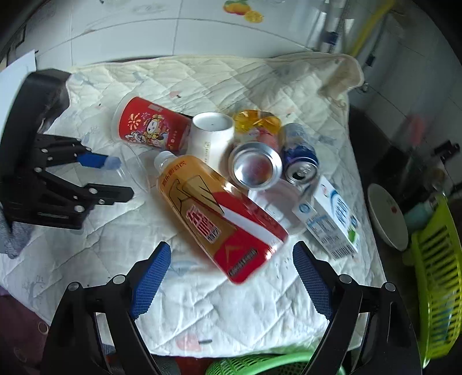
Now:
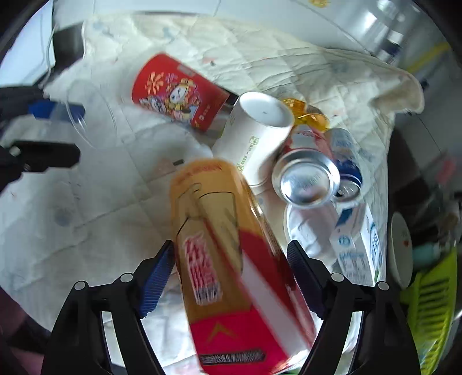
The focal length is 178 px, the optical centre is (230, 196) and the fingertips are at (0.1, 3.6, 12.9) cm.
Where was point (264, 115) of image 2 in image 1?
[212, 126]
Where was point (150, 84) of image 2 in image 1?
[131, 122]
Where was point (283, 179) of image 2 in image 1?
[235, 169]
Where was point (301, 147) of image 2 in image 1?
[244, 142]
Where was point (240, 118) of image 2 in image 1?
[195, 132]
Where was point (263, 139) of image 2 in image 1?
[213, 142]
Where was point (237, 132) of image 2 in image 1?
[195, 141]
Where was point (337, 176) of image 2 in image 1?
[278, 157]
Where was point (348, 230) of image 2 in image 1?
[305, 198]
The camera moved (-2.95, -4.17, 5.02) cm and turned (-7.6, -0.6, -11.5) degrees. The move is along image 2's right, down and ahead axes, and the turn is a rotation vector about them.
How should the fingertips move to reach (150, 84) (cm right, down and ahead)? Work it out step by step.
In image 1: (131, 122)
Lens distortion: too large to triangulate
Depth by eye ≈ 15.1 cm
Right of the camera ≈ -8.6 cm
Down from the camera ≈ -12.2 cm
From the fingertips = (right, down, depth) − fingertips = (-8.6, -12.2, 15.1) − (0.1, 3.6, 12.9) = (-8.7, -15.8, 2.2) cm
Between the fingers? no
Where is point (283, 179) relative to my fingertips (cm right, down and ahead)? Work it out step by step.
In image 1: (235, 169)
Lens distortion: small
Corrected for the turn = (235, 169) rotated by (7.6, 0.6, 11.5) degrees = (245, 146)
Shift in x = 245 − 283 = -38 px
Pixels from centre = 245 − 230 = 15 px
Depth = (focal length × move right − pixels from centre × move ahead) / shift = (178 × (-2.95) − 15 × 5.02) / (-38) = (-525.1 − 75.3) / (-38) = -600.4 / (-38) = 15.8 cm
Right of the camera ≈ 4.9 cm
Down from the camera ≈ -1.5 cm
From the fingertips = (right, down, depth) − fingertips = (4.9, -1.5, 15.8) − (0.1, 3.6, 12.9) = (4.8, -5.1, 2.9) cm
Between the fingers? no
